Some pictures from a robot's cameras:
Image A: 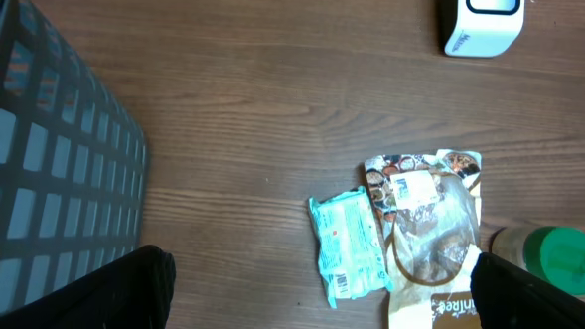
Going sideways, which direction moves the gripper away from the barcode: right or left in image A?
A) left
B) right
A) left
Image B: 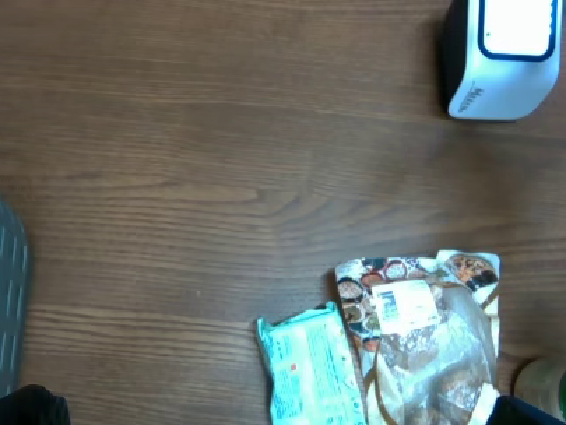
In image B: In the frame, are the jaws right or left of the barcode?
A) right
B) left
B) left
